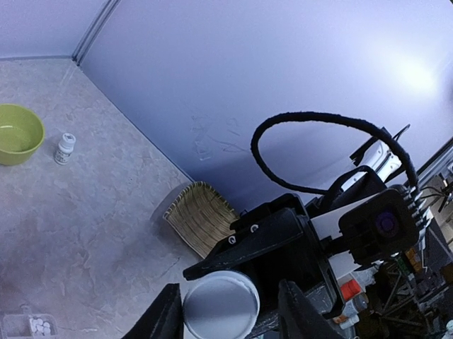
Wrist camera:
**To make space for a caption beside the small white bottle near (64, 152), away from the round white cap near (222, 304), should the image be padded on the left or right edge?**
Left.

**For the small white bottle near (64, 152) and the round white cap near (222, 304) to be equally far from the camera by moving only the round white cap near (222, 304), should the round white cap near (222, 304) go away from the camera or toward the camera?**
Away from the camera.

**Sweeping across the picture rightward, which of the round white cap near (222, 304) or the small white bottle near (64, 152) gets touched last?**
The round white cap.

